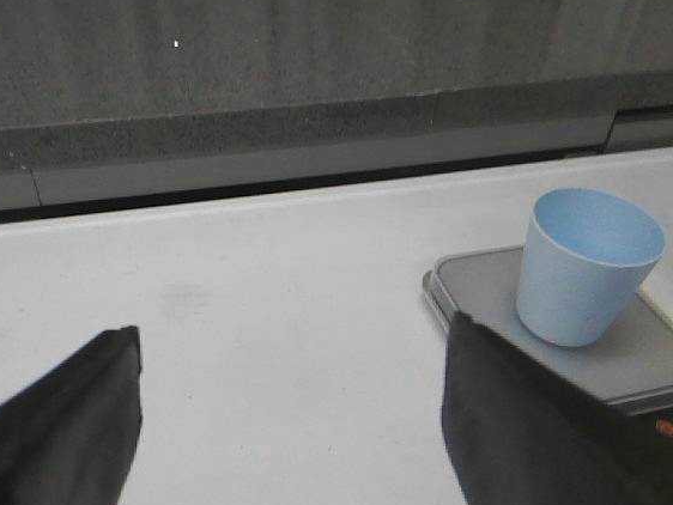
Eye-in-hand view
camera range to the cup at (594, 244) = 37.8 cm
max dimension of the cup at (594, 244) = 10.1 cm
